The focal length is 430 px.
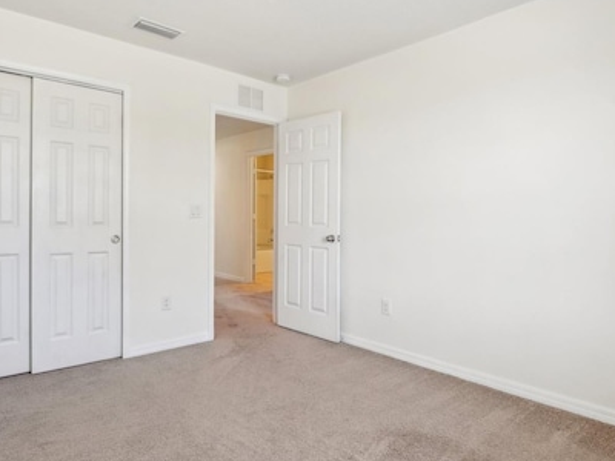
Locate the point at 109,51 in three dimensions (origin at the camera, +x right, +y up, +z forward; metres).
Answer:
(-1.51, 1.37, 3.21)

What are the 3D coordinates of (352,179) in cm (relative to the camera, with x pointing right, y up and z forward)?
(39, 46, 383)

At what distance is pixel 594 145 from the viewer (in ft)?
8.24

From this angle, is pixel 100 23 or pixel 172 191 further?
pixel 172 191

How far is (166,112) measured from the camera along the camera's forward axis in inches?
139

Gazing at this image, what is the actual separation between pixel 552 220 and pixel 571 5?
1261 mm

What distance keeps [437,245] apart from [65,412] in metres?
2.65

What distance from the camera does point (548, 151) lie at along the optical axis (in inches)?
106

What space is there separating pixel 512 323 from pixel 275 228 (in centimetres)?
236

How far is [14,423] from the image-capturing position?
89.8 inches

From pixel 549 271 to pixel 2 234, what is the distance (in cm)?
353

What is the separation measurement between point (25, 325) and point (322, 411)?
6.96 ft

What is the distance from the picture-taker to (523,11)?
276 centimetres

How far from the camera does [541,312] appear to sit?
2751 mm

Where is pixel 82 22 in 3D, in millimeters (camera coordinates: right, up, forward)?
(-1573, 1451, 2919)

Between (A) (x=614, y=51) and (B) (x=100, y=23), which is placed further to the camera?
(B) (x=100, y=23)

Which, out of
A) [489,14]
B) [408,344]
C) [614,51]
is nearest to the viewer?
[614,51]

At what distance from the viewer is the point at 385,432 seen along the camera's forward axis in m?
2.32

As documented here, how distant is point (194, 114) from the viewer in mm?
3694

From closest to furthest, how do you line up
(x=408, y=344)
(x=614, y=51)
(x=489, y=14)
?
(x=614, y=51) < (x=489, y=14) < (x=408, y=344)

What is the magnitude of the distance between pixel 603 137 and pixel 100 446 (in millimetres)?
3106

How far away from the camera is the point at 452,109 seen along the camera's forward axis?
10.3ft

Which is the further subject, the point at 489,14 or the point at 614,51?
the point at 489,14
